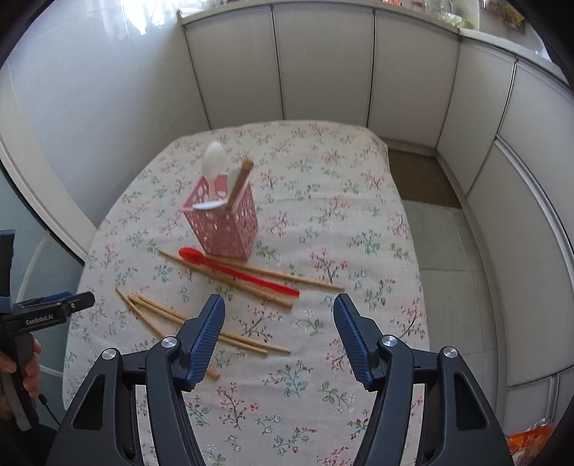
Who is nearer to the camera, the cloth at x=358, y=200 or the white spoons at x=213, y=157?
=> The white spoons
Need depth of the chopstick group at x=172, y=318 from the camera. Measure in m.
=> 0.268 m
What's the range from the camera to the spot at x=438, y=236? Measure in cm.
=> 67.4 cm
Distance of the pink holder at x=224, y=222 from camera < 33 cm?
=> Yes
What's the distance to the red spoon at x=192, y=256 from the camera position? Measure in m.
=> 0.315 m
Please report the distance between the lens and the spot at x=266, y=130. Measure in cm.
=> 52.9 cm
